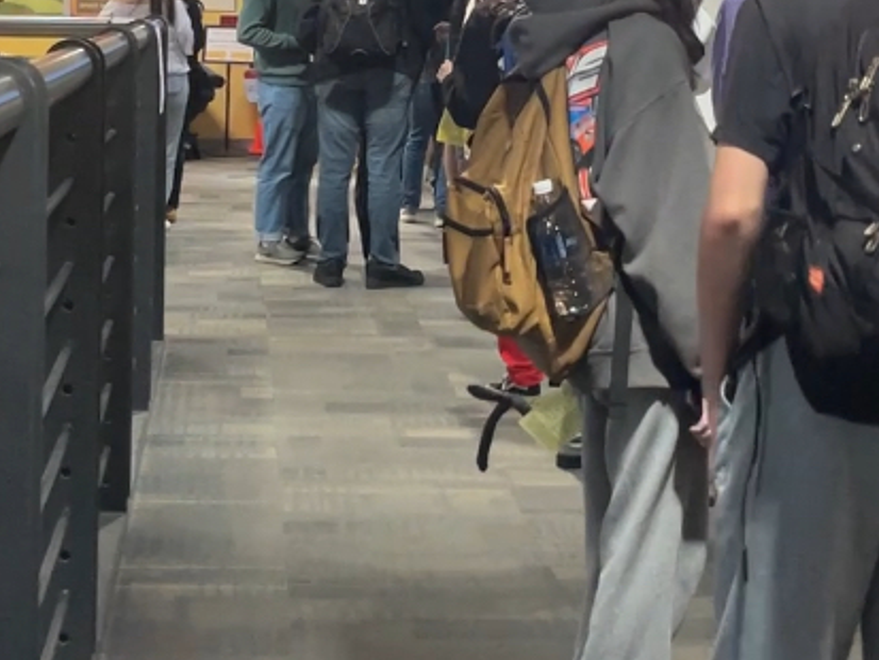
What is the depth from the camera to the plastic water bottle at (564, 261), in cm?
294.9
